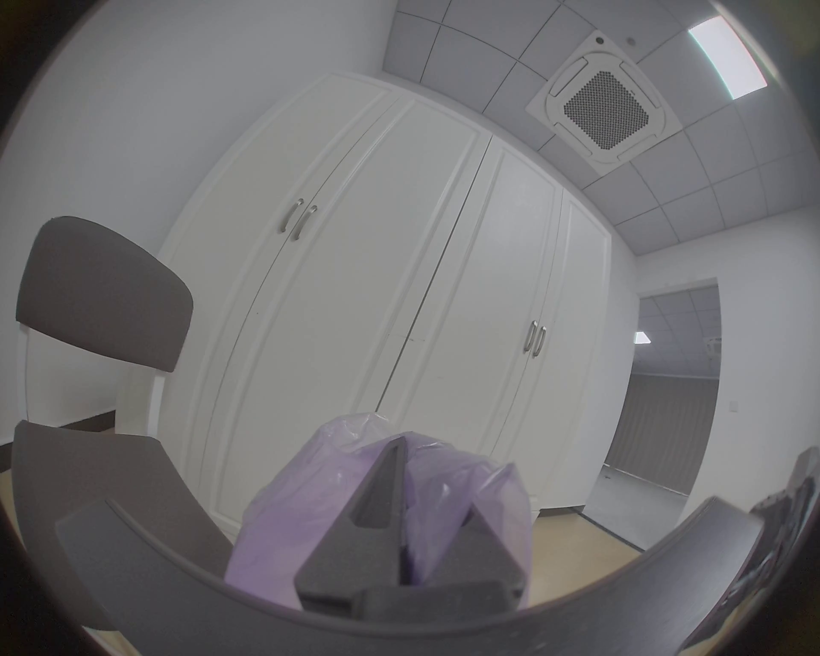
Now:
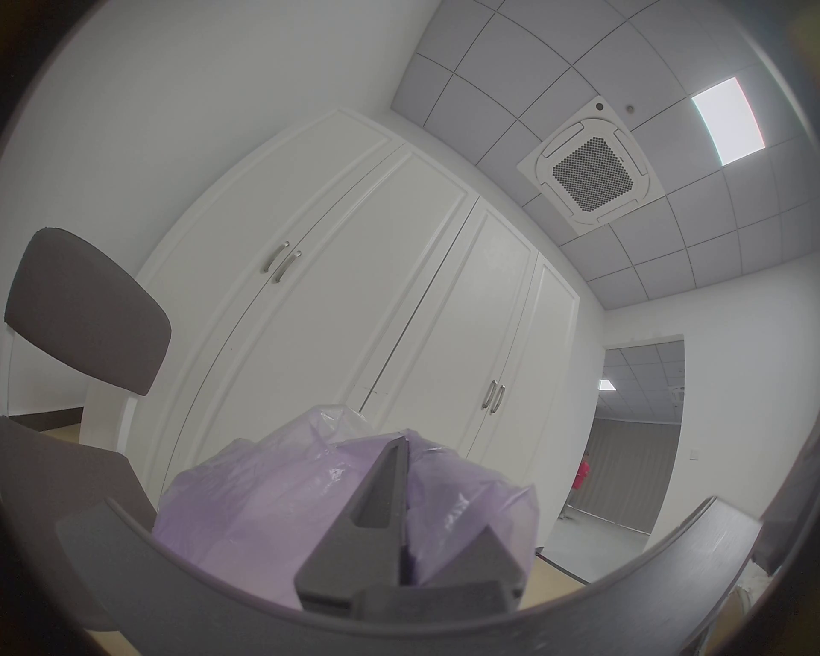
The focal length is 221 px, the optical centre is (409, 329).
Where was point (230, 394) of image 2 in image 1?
[261, 360]
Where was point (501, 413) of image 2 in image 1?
[543, 357]
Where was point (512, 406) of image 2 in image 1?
[554, 349]
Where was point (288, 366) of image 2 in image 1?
[317, 322]
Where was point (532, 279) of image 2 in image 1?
[560, 216]
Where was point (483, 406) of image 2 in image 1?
[525, 349]
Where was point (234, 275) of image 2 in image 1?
[251, 241]
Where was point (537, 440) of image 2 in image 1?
[582, 386]
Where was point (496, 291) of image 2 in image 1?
[525, 228]
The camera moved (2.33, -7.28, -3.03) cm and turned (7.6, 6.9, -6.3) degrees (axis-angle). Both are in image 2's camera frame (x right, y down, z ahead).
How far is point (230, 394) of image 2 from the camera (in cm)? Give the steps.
In image 1: (261, 360)
Lens distortion: too large to triangulate
Estimated depth ≈ 45.4 cm
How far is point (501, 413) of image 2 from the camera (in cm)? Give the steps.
In image 1: (543, 357)
Lens distortion: too large to triangulate
Estimated depth ≈ 73.9 cm
